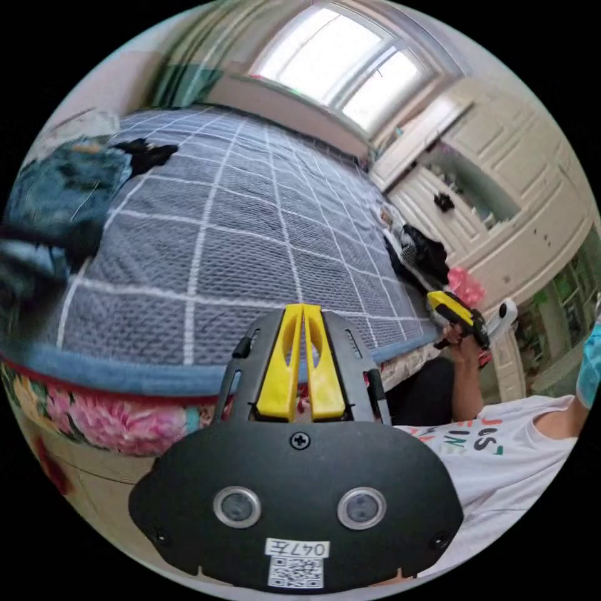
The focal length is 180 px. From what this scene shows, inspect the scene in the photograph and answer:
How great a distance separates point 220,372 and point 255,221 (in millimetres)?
303

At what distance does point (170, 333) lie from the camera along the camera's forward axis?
16.2cm

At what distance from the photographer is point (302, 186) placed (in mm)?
586

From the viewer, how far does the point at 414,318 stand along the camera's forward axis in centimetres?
57.5

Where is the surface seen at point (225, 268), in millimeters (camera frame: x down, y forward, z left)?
(-55, 246, 118)

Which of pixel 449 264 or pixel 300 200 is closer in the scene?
pixel 300 200

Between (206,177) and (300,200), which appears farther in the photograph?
(300,200)

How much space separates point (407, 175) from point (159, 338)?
199.0cm

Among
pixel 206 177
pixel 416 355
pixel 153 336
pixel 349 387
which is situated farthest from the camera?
pixel 416 355

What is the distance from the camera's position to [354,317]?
0.37 meters

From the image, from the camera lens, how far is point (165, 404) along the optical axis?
0.429ft

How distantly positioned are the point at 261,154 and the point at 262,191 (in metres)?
0.35

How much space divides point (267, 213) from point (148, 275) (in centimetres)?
29.8

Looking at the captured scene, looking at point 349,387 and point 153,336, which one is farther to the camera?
point 153,336

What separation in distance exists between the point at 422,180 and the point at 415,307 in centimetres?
134.7

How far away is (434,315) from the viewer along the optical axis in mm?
656

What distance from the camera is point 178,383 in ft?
0.47

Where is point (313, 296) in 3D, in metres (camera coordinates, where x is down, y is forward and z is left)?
(-0.017, 0.332, -0.018)

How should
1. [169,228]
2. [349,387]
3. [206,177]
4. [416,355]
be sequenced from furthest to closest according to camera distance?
1. [416,355]
2. [206,177]
3. [169,228]
4. [349,387]

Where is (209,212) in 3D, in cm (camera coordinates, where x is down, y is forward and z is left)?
(-17.7, 28.0, 18.0)

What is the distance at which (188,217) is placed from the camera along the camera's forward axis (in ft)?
0.81

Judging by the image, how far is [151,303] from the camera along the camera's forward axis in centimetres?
15.9

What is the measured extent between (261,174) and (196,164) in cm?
20.8
